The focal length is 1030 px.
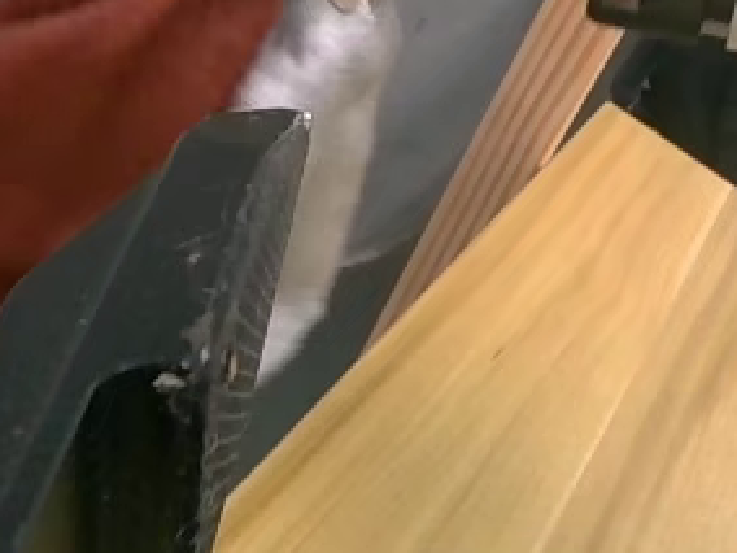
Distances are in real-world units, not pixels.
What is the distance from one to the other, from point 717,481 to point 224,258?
402 mm

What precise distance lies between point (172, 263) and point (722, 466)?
410 mm

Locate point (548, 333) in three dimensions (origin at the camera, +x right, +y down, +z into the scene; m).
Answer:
(0.085, 0.027, 0.484)

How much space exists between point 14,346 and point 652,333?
1.484ft

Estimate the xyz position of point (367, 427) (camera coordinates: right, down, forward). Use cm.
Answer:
(0.1, 6.0, 43.2)

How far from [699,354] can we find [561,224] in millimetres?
102

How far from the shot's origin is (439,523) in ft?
1.319

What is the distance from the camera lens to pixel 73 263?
74 millimetres

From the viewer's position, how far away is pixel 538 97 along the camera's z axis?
2.240 feet

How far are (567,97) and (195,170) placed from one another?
2.035ft

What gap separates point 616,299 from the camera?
50.5 centimetres

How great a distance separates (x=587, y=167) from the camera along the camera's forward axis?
579mm

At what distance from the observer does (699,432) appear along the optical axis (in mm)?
451

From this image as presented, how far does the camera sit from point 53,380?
0.065m

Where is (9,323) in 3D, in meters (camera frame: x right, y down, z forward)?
(-0.023, 0.003, 0.071)

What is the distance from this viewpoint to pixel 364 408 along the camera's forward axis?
43.9cm

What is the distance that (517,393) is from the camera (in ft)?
1.493
